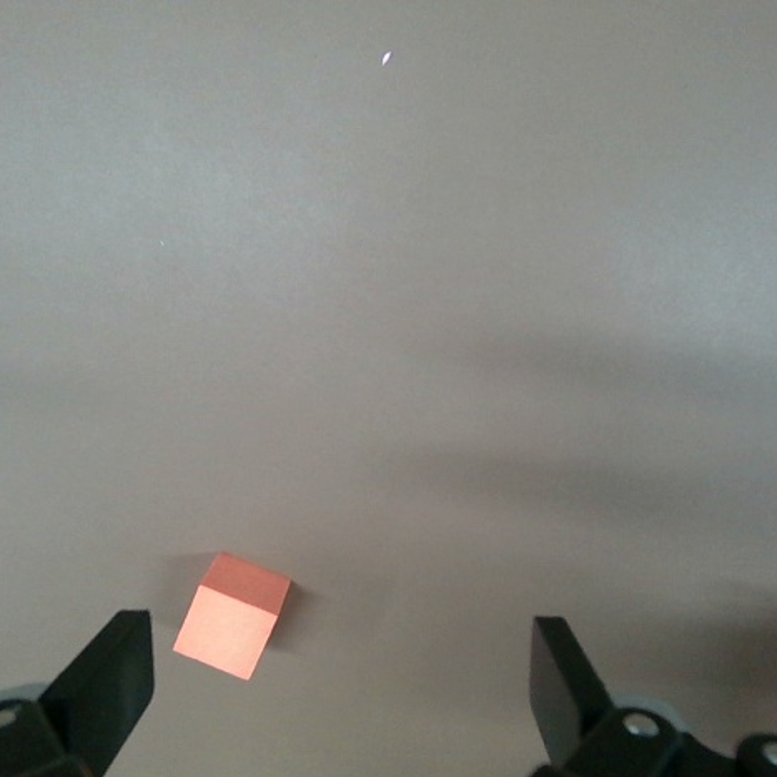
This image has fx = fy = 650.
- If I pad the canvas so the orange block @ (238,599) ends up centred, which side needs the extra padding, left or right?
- left
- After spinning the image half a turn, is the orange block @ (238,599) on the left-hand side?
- no
